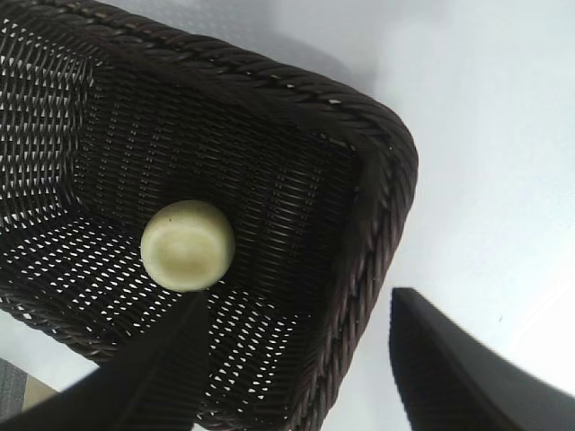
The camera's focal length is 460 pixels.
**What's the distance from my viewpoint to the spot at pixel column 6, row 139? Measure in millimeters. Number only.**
320

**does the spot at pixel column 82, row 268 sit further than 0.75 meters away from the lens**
Nope.

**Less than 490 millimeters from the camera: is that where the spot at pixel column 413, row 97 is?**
Yep.

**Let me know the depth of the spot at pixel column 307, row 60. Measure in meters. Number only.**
0.298

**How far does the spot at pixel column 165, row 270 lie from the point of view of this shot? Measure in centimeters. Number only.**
29.5

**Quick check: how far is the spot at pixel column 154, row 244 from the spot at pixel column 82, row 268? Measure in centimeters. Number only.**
6.3

